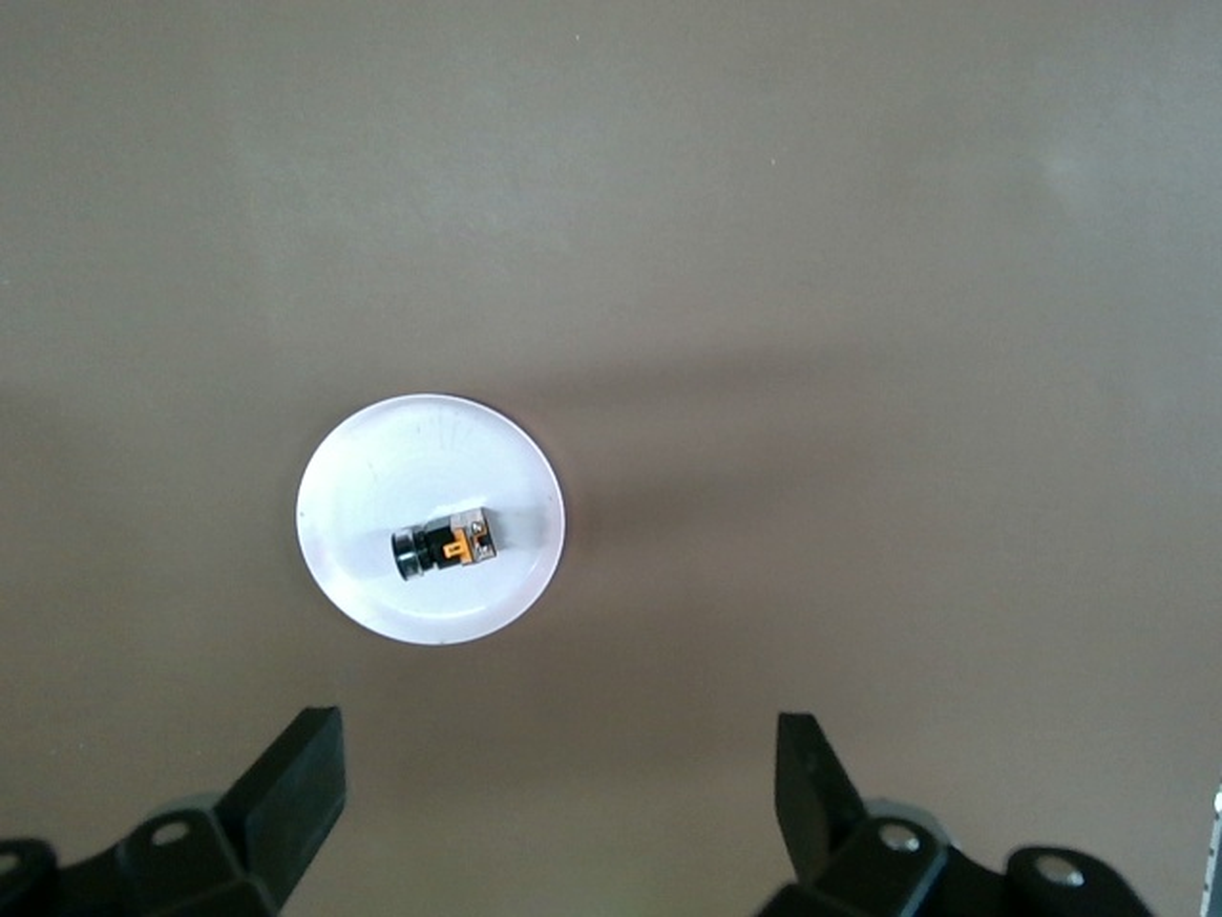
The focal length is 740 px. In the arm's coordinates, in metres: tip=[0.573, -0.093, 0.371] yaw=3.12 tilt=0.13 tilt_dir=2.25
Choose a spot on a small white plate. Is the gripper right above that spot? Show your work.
Small white plate: at (413, 459)
Spot straight below the gripper: (551, 434)
Offset right in the image ≈ -0.099 m
Offset up in the image ≈ -0.015 m
Image right, in the arm's axes = (cos(yaw), sin(yaw)) = (cos(3.12), sin(3.12)) = (-1.000, 0.022)
Image up, in the arm's axes = (-sin(yaw), cos(yaw)) = (-0.022, -1.000)
Move = offset right × image right + offset up × image up = -0.099 × (-1.000, 0.022) + (-0.015) × (-0.022, -1.000) = (0.099, 0.013) m
Target = tip + move = (0.573, -0.093) + (0.099, 0.013) = (0.672, -0.080) m
Length of the move = √(0.099² + 0.013²) = 0.100 m
Lined up (within 0.02 m)? 0.100 ≥ 0.02, so no
